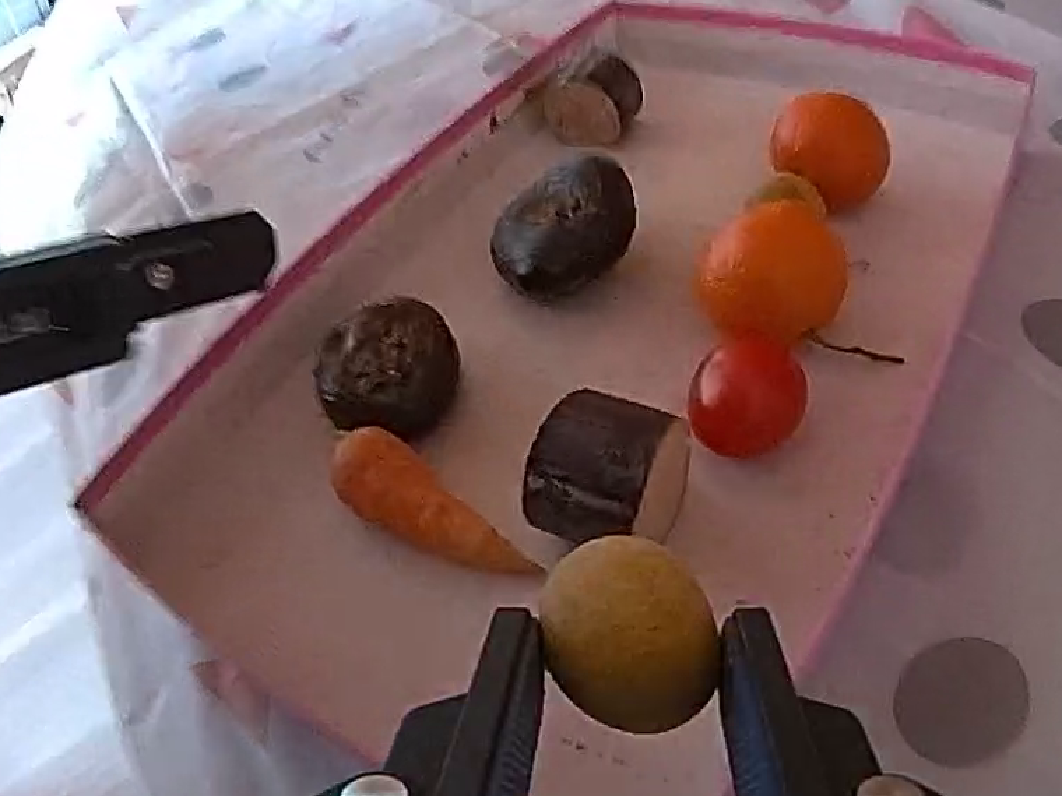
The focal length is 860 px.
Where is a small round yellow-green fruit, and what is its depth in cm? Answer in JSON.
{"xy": [628, 617], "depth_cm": 11.3}
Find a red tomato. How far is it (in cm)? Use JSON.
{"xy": [752, 391], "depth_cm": 20.4}
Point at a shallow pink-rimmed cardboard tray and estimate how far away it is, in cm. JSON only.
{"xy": [215, 504], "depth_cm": 23.0}
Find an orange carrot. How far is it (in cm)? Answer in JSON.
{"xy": [379, 474], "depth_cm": 20.6}
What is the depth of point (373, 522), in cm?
20.9
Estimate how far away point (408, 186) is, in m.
0.29
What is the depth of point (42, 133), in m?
0.47
